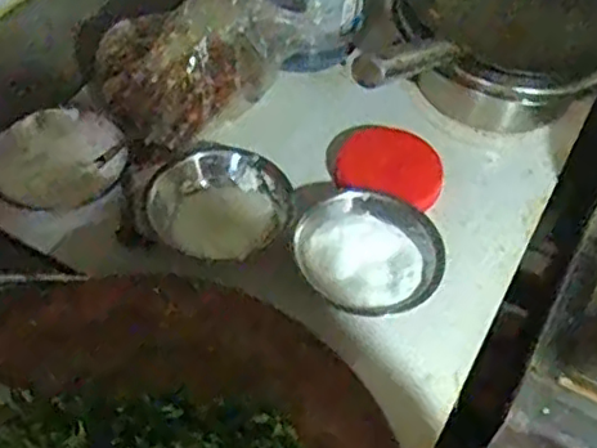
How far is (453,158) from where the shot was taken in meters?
0.953

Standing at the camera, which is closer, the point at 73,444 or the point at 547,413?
the point at 73,444

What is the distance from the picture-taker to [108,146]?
904 millimetres

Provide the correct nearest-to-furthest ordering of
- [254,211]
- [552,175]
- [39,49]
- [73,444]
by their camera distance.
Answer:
1. [73,444]
2. [254,211]
3. [552,175]
4. [39,49]

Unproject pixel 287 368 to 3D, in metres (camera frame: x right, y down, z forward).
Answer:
(-0.010, 0.127, 0.659)

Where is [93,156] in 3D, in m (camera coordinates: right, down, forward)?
(-0.246, -0.081, 0.900)

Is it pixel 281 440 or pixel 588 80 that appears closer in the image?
pixel 281 440

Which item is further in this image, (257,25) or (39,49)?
(39,49)

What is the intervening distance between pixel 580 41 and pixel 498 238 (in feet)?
1.139

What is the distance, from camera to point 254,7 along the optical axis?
859 millimetres

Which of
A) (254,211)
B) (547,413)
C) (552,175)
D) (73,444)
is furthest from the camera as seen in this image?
(552,175)

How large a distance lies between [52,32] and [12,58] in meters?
0.064

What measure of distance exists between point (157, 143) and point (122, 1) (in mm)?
256

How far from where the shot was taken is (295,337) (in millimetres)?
674

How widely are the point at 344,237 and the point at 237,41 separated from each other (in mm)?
262

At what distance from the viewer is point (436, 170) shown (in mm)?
931

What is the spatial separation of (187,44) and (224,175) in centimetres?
16.2

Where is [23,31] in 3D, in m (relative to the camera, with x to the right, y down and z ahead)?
(-0.375, -0.262, 1.023)

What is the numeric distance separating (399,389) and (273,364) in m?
0.169

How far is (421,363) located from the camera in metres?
0.765

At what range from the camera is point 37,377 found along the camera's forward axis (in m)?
0.649

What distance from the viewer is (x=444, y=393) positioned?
2.476 feet

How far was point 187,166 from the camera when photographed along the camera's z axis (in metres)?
0.864
